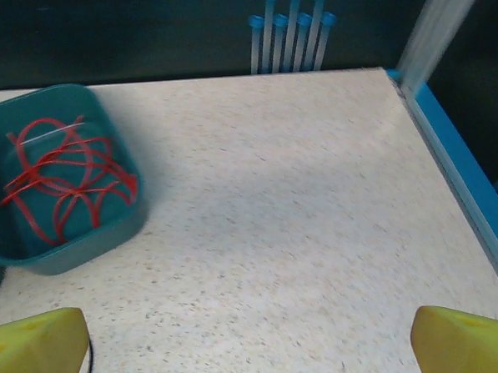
How much farther forward along the gripper's pointing direction is the smaller dark-teal plastic tray near column 7, row 242 than the fingertips? In centimeters, please. -> approx. 22.3cm
Camera view: the smaller dark-teal plastic tray near column 7, row 242 left or right of the gripper? -> left
